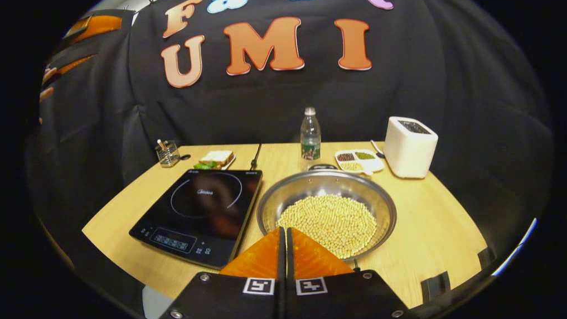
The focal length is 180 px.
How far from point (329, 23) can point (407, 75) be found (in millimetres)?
457

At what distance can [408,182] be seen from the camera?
435mm

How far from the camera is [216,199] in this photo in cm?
37.0

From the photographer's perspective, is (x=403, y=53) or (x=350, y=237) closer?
(x=350, y=237)

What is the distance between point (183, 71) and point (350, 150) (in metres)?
0.87

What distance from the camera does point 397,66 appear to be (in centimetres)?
59.5

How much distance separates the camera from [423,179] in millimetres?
426

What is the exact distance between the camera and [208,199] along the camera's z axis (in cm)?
37.0

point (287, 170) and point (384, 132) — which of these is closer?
point (287, 170)

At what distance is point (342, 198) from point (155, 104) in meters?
0.98

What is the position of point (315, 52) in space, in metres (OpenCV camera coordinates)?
(0.136, -0.513, 0.624)

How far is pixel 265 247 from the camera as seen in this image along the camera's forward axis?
112 millimetres

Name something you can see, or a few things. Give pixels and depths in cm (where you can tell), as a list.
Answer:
- cable (255, 159)
- water bottle (310, 135)
- steel pot (326, 213): 35.4 cm
- glass cup (167, 152)
- white toaster (409, 146): 40.3 cm
- wooden table (428, 231)

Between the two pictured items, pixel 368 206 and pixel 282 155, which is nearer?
pixel 368 206

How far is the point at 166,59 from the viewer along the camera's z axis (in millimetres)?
622

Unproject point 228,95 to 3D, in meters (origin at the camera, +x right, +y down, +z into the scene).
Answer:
(-0.256, -0.333, 0.749)

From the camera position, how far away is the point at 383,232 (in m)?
0.25

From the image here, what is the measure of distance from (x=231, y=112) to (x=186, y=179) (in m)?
0.46
